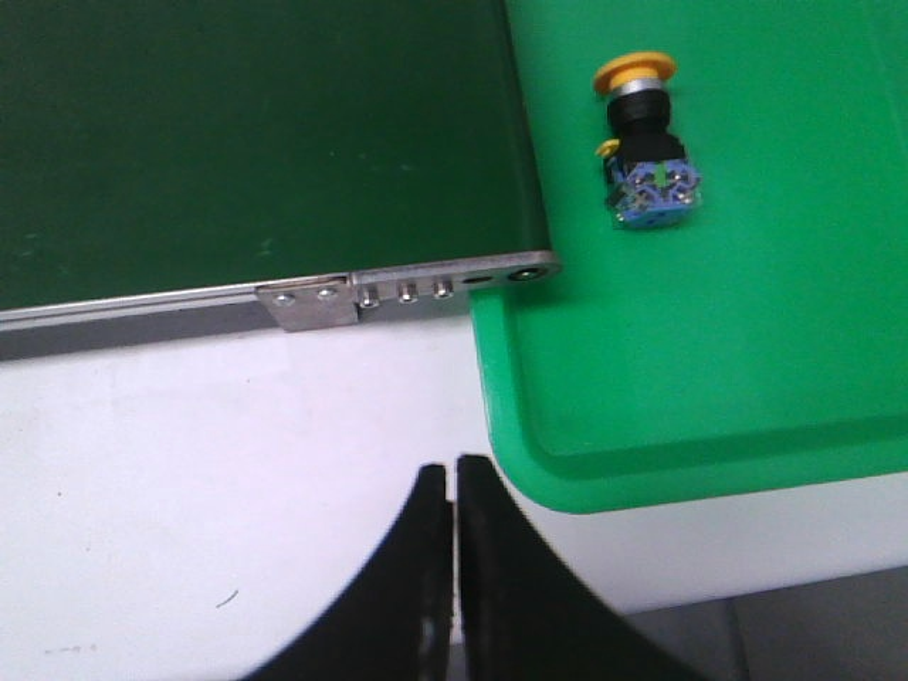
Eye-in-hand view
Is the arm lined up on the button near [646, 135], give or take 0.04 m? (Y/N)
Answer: N
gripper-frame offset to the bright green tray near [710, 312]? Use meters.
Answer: 0.118 m right, 0.041 m down, 0.215 m forward
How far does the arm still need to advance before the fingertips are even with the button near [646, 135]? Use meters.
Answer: about 0.230 m
